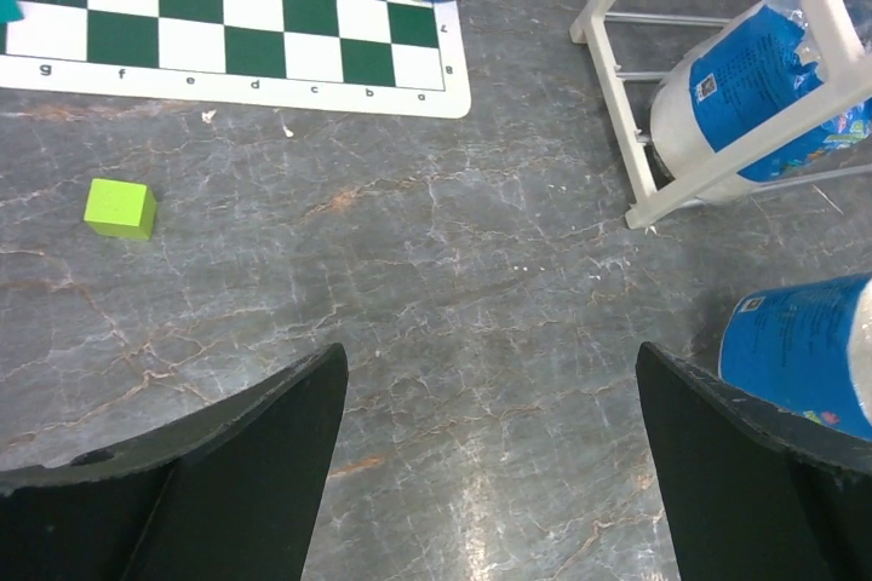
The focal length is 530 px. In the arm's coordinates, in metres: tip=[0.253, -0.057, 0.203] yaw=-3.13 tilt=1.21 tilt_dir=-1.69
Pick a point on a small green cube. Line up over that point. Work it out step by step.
Small green cube: pixel (120, 207)
Where the gripper would land: (391, 411)
Offset right in the image: about -0.154 m
Offset up in the image: about 0.100 m
Image right, in the arm's axes = (cos(yaw), sin(yaw)) = (cos(-3.13), sin(-3.13)) = (-1.000, -0.012)
Image up, in the arm's axes = (-sin(yaw), cos(yaw)) = (0.012, -1.000)
Move = offset right * image right + offset up * image up = -0.154 * (-1.000, -0.012) + 0.100 * (0.012, -1.000) = (0.155, -0.098) m
Goal = tip + move = (0.253, -0.057) + (0.155, -0.098) = (0.408, -0.155) m
Length of the move = sqrt(0.155^2 + (-0.098)^2) = 0.183 m
Lined up already (within 0.02 m)? 0.183 >= 0.02, so no
